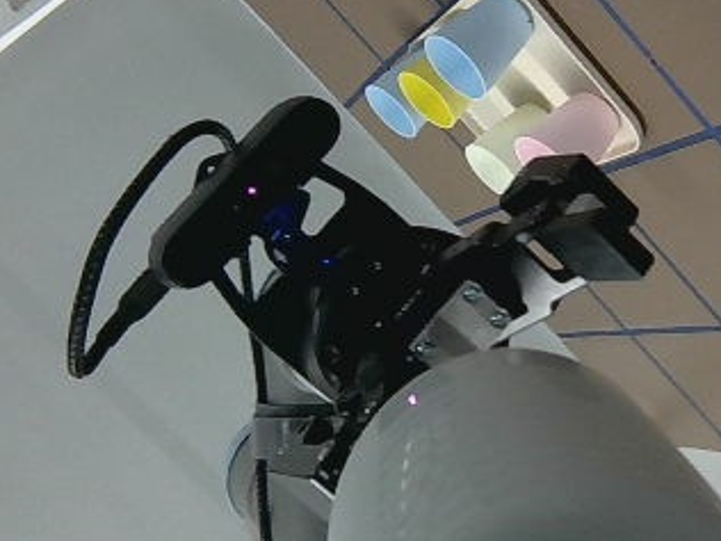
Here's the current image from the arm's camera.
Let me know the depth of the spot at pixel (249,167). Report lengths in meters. Roughly 0.396 meters.
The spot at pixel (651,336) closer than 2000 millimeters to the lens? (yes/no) Yes
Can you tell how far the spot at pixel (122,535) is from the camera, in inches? About 93.3 inches from the camera.
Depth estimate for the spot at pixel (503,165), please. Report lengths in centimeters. 109.4 centimeters from the camera.
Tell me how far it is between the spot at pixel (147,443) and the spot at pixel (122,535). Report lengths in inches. Best guess: 7.8 inches.
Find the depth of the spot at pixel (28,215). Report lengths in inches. Estimated at 94.4 inches.
